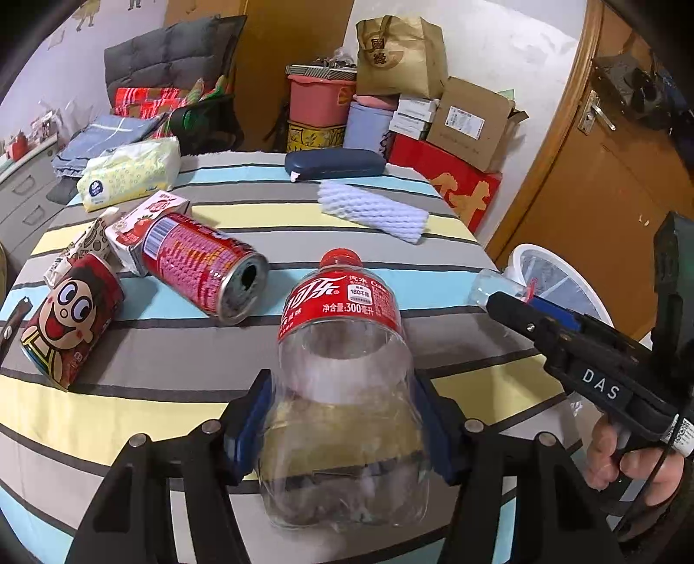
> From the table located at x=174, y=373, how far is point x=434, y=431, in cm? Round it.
about 14 cm
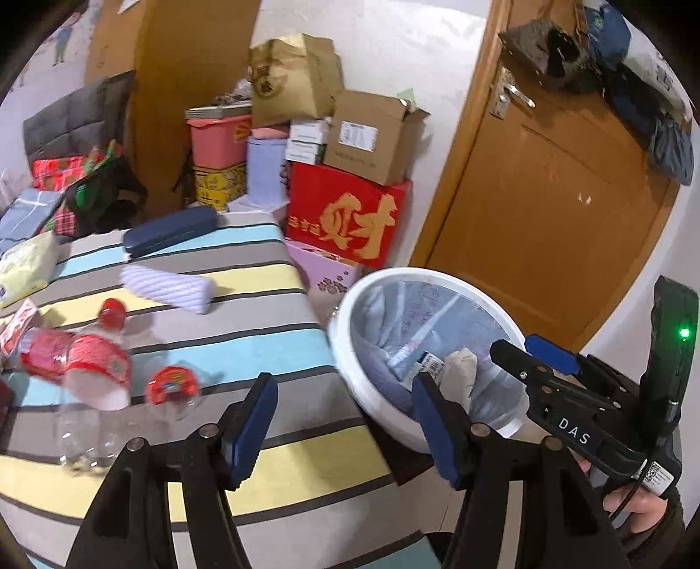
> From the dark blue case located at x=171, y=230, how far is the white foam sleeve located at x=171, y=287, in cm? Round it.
about 13 cm
